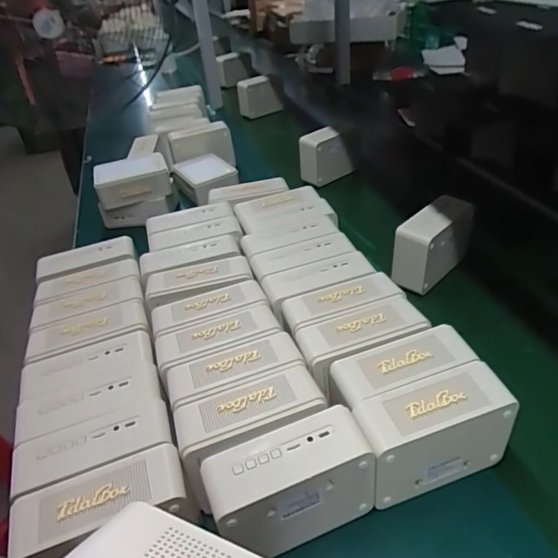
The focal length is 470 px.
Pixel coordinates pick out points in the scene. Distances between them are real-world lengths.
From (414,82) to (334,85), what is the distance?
56.8cm

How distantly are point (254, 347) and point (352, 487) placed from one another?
167 millimetres

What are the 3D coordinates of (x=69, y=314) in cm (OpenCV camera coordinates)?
(-25.7, 4.3, 58.1)

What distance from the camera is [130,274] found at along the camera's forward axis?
0.637 meters

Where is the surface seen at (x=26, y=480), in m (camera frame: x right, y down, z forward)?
(-0.214, 0.170, 0.401)

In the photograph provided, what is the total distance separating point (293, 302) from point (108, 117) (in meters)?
1.252

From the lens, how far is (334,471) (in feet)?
1.255

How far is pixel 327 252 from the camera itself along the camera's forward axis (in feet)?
2.047

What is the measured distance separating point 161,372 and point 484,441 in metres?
0.318

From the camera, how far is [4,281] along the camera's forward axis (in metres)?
2.224

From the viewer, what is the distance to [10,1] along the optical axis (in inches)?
44.56

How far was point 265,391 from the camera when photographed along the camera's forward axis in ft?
1.470

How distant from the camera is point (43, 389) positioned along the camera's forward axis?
48.1 centimetres

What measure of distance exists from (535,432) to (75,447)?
45.1cm

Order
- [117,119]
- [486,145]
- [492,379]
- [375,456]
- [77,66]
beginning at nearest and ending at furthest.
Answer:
[375,456], [492,379], [486,145], [117,119], [77,66]

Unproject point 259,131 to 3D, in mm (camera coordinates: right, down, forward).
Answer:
(-56, -430, 1381)

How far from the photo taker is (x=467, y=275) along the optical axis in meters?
0.741

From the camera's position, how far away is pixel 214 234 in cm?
68.9

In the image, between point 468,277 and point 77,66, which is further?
point 77,66

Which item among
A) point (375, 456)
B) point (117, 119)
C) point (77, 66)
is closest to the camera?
point (375, 456)

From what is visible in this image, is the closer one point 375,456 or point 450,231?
point 375,456

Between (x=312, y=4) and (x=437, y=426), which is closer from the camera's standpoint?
(x=437, y=426)

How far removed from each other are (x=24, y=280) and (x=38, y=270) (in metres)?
1.797
